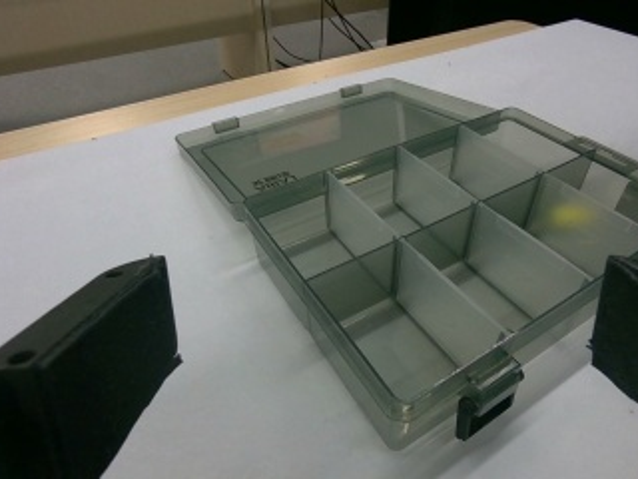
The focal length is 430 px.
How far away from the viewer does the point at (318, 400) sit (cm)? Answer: Approx. 18.4 centimetres
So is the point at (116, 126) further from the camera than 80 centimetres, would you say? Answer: No
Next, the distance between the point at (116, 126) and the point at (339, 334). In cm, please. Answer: Approx. 35.2 centimetres
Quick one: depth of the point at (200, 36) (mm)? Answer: Approx. 1611 millimetres
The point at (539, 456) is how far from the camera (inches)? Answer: Approx. 6.3 inches
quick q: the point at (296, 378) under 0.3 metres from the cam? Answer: Yes
